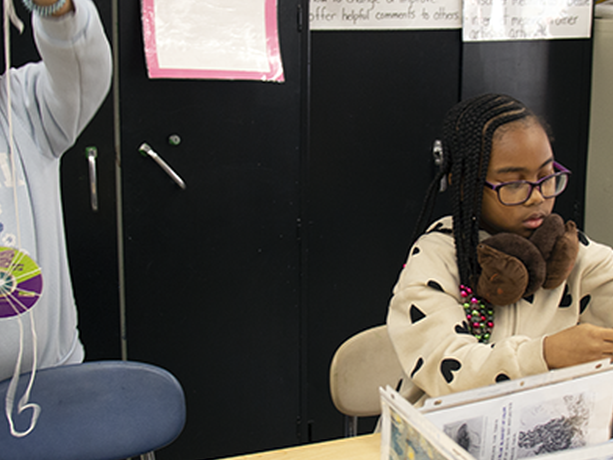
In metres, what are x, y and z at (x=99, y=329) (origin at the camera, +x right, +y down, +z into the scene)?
(-0.56, 0.27, 2.39)

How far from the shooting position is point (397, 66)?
2683mm

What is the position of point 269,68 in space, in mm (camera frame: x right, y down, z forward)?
(-103, -463, 2454)

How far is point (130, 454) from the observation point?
157 cm

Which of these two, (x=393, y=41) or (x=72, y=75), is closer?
(x=72, y=75)

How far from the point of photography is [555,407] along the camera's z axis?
1024 mm

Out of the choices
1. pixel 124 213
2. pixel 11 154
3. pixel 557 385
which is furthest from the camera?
pixel 124 213

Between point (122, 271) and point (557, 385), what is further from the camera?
point (122, 271)

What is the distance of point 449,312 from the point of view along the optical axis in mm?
1408

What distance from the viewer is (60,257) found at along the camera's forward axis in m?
1.68

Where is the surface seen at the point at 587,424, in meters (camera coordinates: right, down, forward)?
(0.35, 0.24, 1.05)

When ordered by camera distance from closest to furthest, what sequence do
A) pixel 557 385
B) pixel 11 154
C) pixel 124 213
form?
pixel 557 385, pixel 11 154, pixel 124 213

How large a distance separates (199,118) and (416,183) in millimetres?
765

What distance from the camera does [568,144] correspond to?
118 inches

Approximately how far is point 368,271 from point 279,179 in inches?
17.6

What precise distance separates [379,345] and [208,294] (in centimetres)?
87

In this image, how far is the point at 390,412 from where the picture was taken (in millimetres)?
1026

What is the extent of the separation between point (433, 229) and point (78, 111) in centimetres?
70

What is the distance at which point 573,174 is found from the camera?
3007 mm

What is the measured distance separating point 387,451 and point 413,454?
0.08 metres

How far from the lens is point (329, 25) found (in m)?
2.57

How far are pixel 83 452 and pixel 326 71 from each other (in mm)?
1436

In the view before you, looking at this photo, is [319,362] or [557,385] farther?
[319,362]
